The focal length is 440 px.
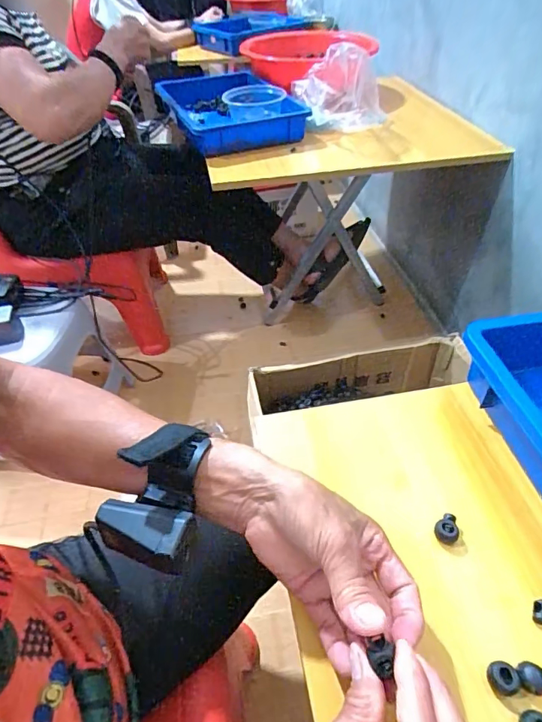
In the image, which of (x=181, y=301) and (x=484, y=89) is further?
(x=181, y=301)

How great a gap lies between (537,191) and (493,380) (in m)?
0.569

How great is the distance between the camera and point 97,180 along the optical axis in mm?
854

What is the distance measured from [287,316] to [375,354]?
15.70 inches

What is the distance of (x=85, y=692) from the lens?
0.910 feet

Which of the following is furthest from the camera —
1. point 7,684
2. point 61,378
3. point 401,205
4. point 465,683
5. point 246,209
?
point 401,205

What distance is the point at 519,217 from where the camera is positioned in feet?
2.647

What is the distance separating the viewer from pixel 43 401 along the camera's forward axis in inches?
12.33

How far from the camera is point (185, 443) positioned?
0.295 m

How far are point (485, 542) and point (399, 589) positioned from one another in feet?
0.330

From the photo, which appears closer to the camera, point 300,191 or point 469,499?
point 469,499

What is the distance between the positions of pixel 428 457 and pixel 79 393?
11.27 inches

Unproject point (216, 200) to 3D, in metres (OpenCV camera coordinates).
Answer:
(-0.120, -0.353, 0.977)

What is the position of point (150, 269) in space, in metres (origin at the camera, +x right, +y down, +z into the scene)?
(-0.350, -0.267, 1.288)

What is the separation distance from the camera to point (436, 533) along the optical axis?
0.329m

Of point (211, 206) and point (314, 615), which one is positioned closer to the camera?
point (314, 615)

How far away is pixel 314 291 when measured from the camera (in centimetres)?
121.3

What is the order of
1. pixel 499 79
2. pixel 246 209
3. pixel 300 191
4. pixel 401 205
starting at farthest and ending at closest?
pixel 401 205 > pixel 300 191 > pixel 246 209 > pixel 499 79

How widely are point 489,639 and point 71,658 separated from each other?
0.271 m

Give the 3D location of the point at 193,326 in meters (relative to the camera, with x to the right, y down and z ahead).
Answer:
(-0.212, -0.095, 1.208)

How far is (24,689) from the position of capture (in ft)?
0.788

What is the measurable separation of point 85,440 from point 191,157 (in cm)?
68.1

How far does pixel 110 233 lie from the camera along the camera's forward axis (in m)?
0.942
